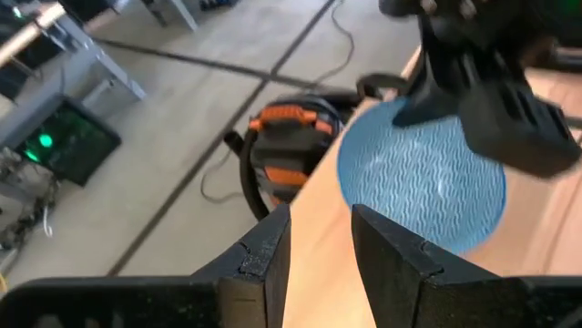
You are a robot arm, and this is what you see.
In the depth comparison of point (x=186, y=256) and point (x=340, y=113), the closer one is point (x=340, y=113).
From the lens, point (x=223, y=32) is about 8.5 feet away.
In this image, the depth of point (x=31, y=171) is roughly 7.3 feet.
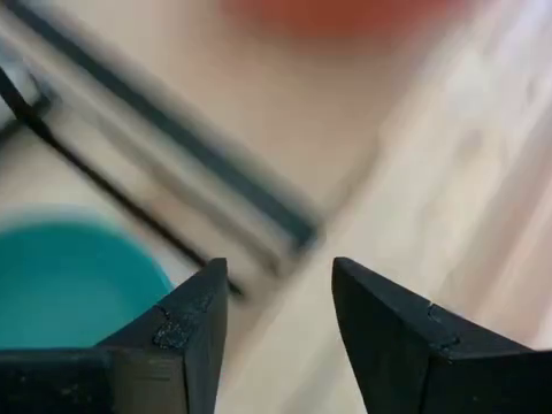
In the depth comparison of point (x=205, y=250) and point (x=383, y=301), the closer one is point (x=383, y=301).
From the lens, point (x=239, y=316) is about 0.9 feet away.
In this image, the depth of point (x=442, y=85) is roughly 1.3 feet.
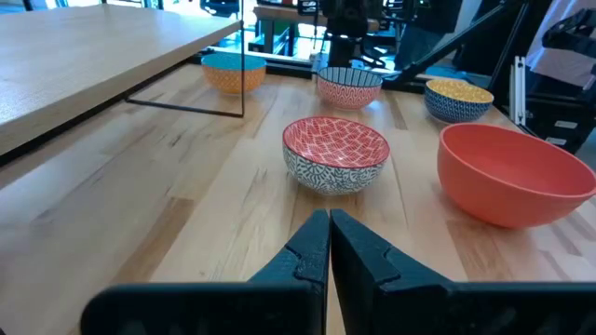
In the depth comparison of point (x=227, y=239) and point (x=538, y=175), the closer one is point (x=227, y=239).
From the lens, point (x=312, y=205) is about 1.1 feet away.
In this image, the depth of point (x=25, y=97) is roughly 0.5 feet.
